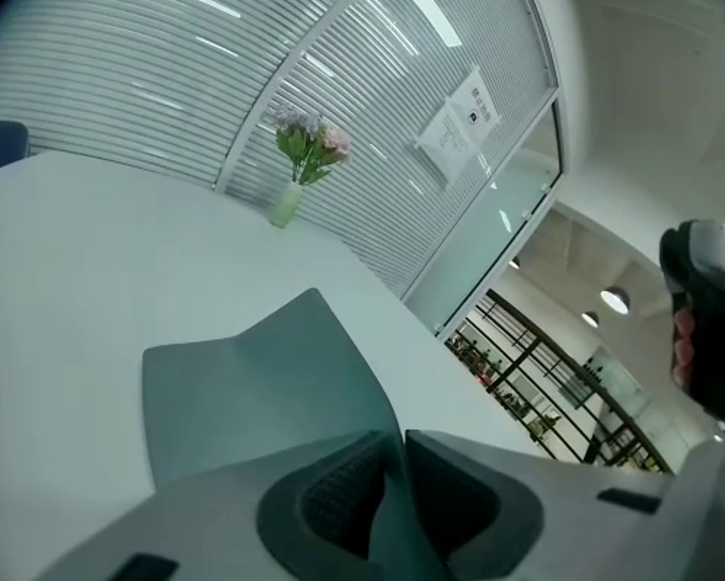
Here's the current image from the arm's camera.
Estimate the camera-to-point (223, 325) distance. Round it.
~21 centimeters
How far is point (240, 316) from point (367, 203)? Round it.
~78 centimeters
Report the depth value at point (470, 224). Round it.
~137 centimeters
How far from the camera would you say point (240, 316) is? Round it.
~24 centimeters
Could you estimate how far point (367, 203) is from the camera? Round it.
~89 centimeters
